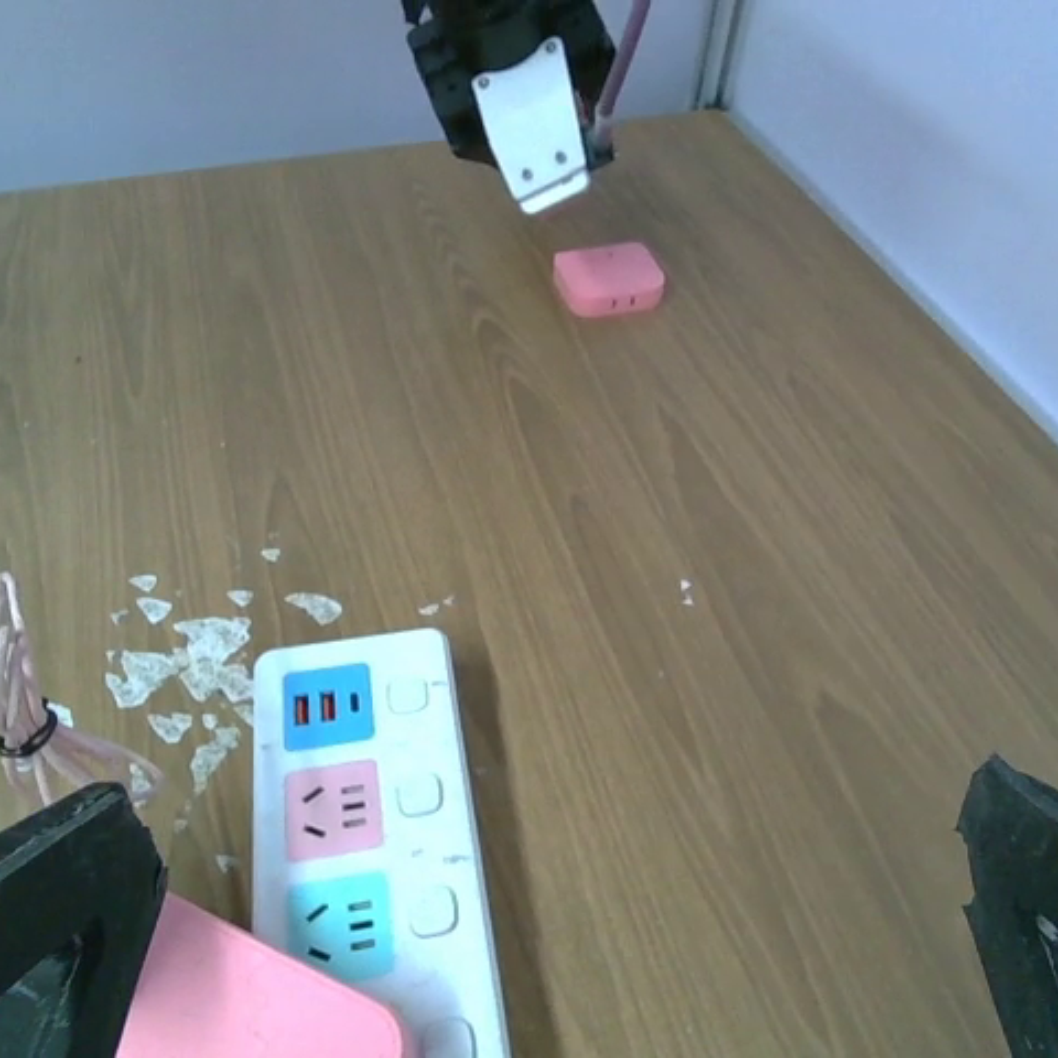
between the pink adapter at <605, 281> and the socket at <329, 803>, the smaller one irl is the socket.
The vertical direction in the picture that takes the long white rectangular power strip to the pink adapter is up.
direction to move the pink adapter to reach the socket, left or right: left
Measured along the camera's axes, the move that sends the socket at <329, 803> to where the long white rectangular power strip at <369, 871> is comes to 2cm to the right, 2cm down and 1cm back.
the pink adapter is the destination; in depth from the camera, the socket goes farther
